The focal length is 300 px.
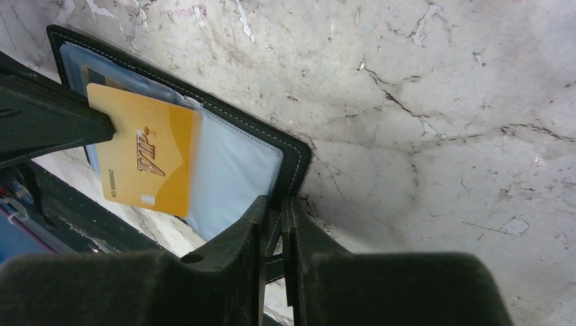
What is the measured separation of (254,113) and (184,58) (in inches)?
1.68

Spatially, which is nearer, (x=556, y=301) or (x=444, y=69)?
(x=444, y=69)

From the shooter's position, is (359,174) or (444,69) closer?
(444,69)

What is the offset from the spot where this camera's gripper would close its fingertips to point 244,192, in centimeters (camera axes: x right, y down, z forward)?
(-1.8, -0.4, 0.7)

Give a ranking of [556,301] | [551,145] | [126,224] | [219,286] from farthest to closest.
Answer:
1. [126,224]
2. [556,301]
3. [551,145]
4. [219,286]

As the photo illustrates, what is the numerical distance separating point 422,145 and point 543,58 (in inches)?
1.62

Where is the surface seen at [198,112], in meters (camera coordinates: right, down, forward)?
(-0.045, -0.026, 0.145)

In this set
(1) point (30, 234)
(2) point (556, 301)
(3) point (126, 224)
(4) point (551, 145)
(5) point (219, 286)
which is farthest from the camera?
(1) point (30, 234)

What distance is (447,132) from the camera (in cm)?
10.2

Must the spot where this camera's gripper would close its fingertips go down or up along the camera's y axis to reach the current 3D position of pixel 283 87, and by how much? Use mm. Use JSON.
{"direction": "up", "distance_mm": 50}

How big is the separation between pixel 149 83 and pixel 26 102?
5.1 cm

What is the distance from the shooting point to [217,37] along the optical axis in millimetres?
124

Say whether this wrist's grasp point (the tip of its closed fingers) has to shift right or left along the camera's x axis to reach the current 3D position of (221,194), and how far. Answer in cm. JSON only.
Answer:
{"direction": "left", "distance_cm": 3.2}

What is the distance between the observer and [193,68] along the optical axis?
13.8 cm

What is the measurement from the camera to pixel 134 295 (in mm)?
31

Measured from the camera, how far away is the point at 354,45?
0.332ft

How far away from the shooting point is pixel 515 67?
8.4 cm

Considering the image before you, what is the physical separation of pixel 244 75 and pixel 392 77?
0.06 meters

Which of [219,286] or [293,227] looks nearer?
[219,286]

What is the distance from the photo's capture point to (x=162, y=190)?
0.18 meters

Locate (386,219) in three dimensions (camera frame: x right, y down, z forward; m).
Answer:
(0.043, 0.024, 0.131)

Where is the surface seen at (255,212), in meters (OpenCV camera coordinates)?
(-0.014, 0.019, 0.115)

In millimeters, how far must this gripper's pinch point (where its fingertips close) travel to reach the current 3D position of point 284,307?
100

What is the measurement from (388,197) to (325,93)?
52 millimetres

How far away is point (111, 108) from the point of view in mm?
149

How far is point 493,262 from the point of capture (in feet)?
0.39

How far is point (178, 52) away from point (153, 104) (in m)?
0.03
